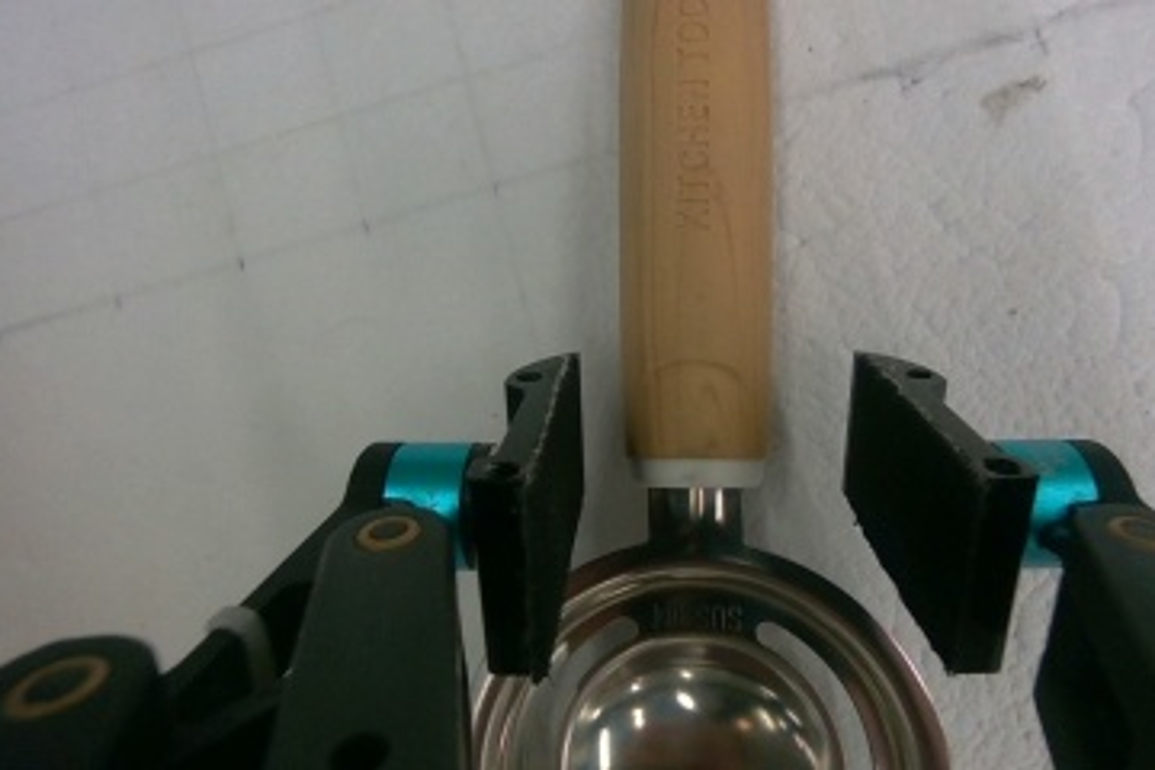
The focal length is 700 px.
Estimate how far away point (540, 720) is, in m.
0.090
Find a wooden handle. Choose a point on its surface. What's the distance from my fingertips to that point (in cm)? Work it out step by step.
Where the fingertips would meet: pixel (699, 425), depth: about 11.2 cm
Wooden handle: pixel (694, 40), depth: about 10.0 cm
Forward = object depth - fingertip depth = 10.0 - 11.2 = -1.2 cm
Right of the fingertips: about -0.2 cm
Down from the fingertips: about -5.6 cm
Total distance = sqrt(forward^2 + right^2 + down^2) = sqrt((-1.2)^2 + (-0.2)^2 + (-5.6)^2) = 5.7 cm
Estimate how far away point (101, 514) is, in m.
0.122
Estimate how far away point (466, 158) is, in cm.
11.9
